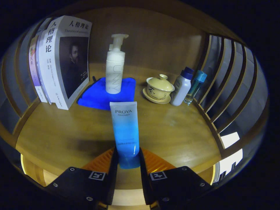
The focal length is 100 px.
Depth to the point at (105,48), please. Report lengths in m. -> 0.234
Give me the range from the camera to the folded blue cloth @ (97,94). Report lengths in m. -> 0.215
Hey, which is nearer the camera, the saucer @ (159,101) or the white pump bottle @ (114,68)? -> white pump bottle
Depth estimate for the wooden countertop @ (61,137), please. Report lengths in m. -> 0.127
I'd like the distance from the camera to the dark cap @ (187,73). Report lengths in m. -> 0.220
What's the camera's distance to the point at (191,131), in m? -> 0.213
